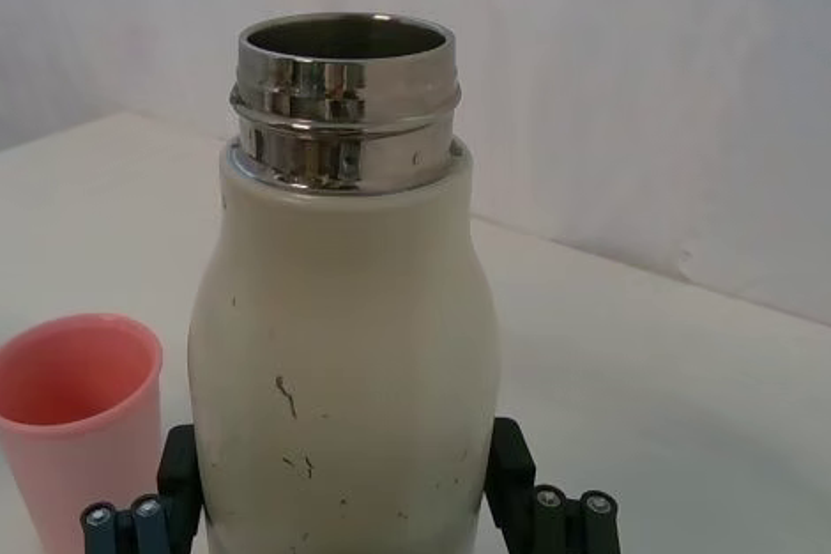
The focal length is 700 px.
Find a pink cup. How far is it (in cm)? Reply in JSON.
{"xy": [69, 392], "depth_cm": 29.6}
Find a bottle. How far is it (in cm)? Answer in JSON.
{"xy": [343, 347], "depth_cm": 12.0}
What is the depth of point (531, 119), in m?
0.489
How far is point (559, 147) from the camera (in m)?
0.484
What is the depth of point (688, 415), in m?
0.354
